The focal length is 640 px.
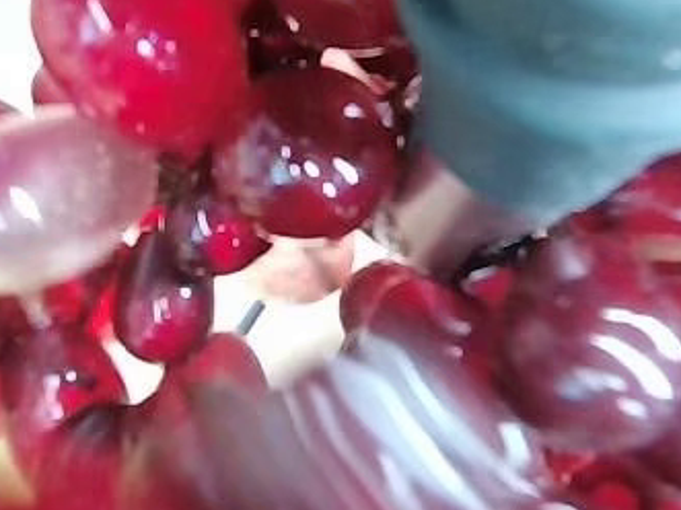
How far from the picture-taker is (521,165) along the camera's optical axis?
67 millimetres

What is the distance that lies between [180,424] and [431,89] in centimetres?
4.5

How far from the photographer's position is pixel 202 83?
7.3cm

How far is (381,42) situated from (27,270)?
0.163ft

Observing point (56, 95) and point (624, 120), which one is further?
point (56, 95)

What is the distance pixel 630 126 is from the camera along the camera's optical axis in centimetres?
6.1

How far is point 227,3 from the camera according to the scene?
0.240 ft

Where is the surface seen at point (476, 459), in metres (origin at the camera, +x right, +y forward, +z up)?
(0.015, 0.073, -0.023)

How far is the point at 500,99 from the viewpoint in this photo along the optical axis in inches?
2.45

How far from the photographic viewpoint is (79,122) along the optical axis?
0.08 metres

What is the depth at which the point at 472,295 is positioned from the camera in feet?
0.28

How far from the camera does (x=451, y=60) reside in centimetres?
6.2

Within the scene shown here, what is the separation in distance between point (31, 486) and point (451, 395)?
4.9 cm

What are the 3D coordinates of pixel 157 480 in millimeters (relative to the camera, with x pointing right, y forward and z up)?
(-20, 68, -24)

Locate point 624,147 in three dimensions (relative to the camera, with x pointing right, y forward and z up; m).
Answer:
(0.027, 0.062, 0.010)

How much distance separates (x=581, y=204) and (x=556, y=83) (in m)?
0.02

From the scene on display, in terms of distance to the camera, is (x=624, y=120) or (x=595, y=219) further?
(x=595, y=219)

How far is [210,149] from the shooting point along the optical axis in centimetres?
8.1

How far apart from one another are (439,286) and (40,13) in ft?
0.19
